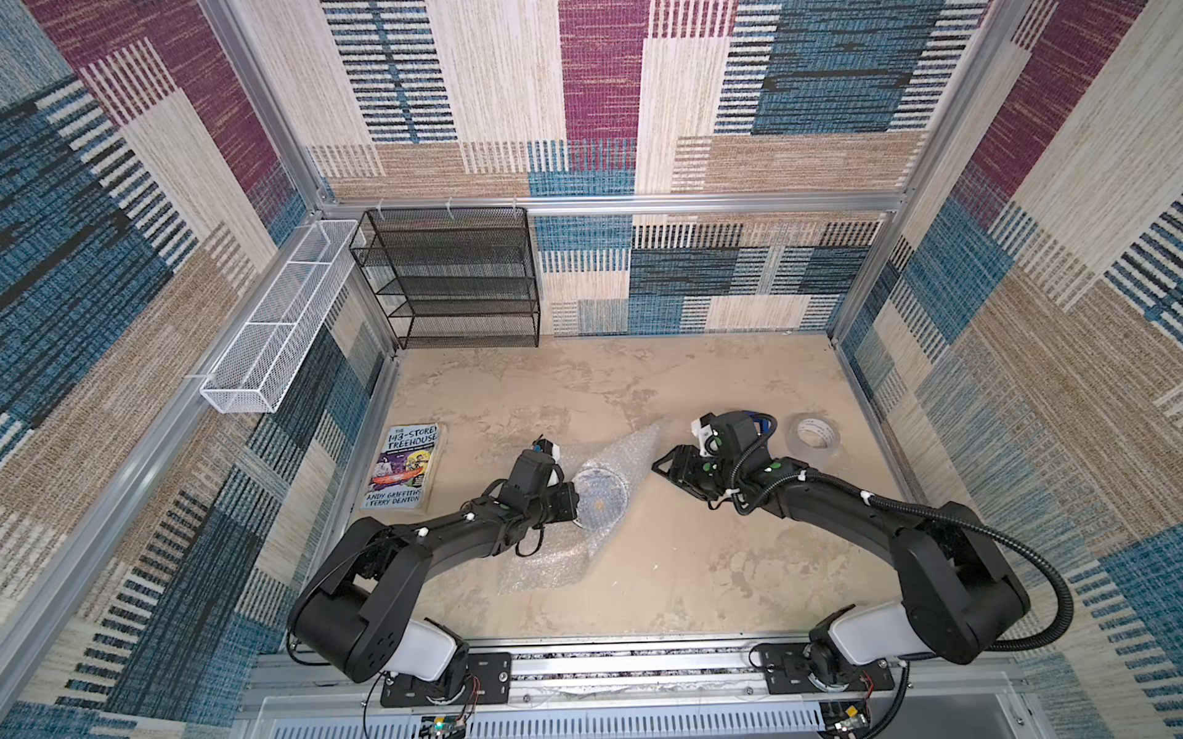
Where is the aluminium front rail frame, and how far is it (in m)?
(631, 689), 0.745 m
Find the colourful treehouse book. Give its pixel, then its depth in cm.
(406, 455), 99.2 cm
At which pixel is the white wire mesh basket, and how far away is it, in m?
(262, 362), 0.729 m
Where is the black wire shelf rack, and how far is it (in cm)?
(442, 277), 112.1 cm
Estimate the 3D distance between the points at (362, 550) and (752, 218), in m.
0.954
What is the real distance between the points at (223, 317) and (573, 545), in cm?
68.6
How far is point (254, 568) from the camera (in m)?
0.774
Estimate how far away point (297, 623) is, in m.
0.445
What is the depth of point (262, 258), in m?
0.801
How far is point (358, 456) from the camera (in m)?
1.066
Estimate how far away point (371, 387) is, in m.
1.189
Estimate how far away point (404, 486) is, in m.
0.943
